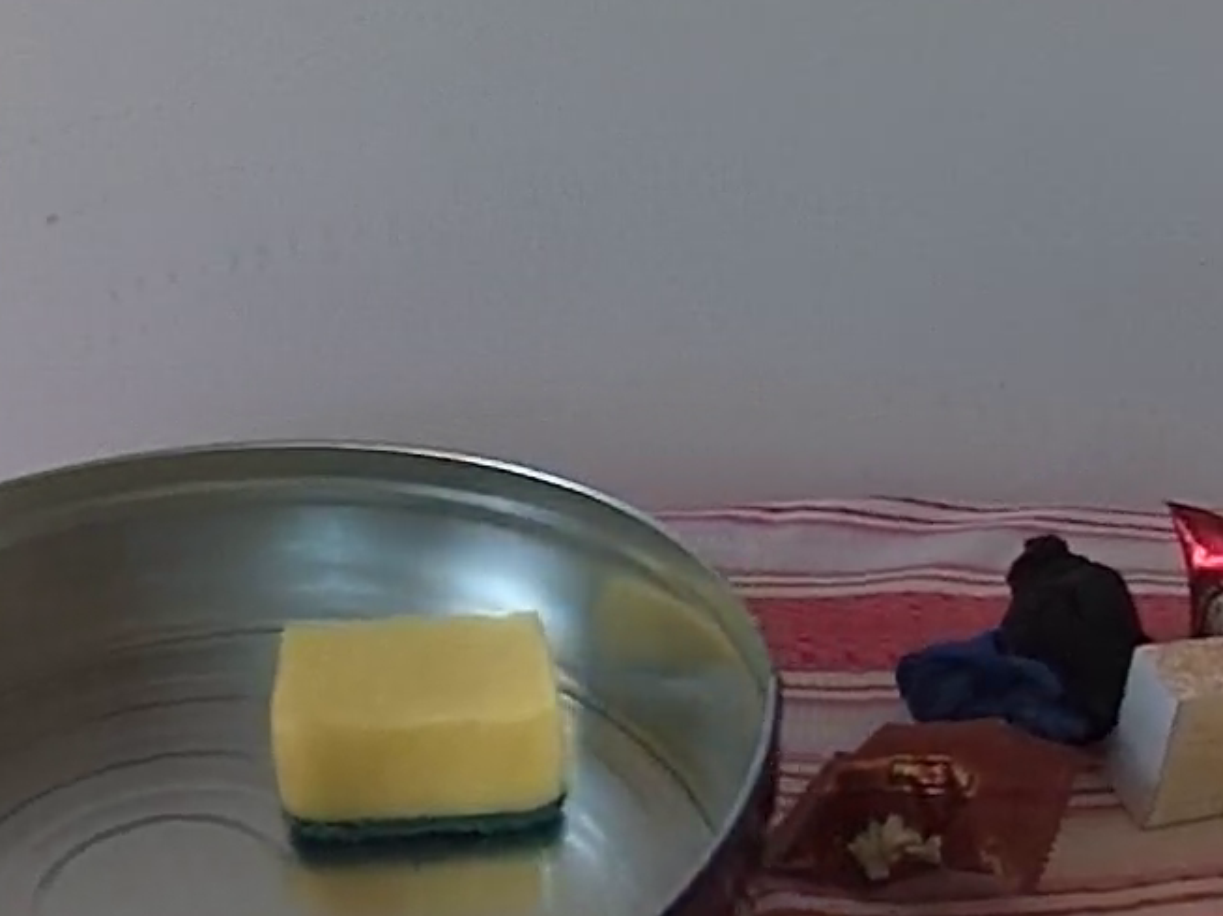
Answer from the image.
How wide is the yellow sponge at pixel [401, 726] from the gripper's point of view (cm)?
6.6
What's the distance to the yellow sponge at pixel [401, 726] from the camera position (cm)?
25.7
